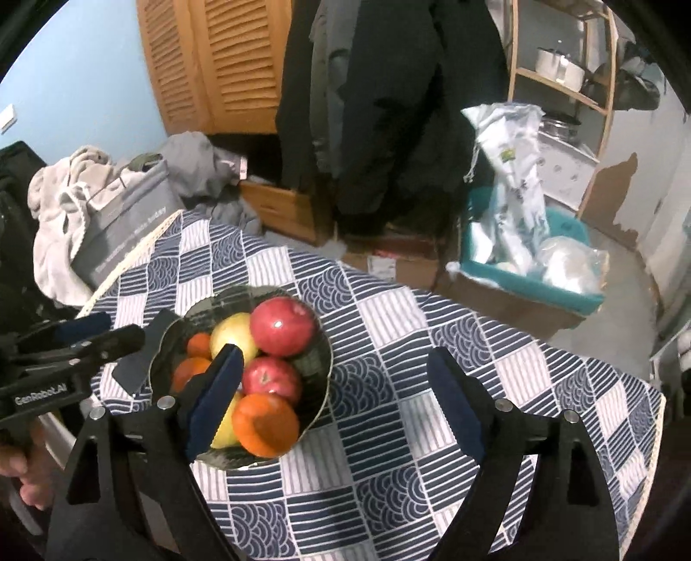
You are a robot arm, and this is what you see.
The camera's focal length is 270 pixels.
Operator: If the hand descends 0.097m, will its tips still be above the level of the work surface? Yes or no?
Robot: yes
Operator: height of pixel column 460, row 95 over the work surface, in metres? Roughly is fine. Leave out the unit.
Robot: 0.20
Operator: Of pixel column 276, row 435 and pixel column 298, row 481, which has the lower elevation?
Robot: pixel column 298, row 481
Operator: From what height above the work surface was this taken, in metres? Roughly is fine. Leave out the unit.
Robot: 0.29
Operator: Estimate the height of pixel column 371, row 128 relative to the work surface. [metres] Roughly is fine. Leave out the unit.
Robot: 0.14
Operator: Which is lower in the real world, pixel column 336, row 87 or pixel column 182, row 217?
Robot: pixel column 182, row 217
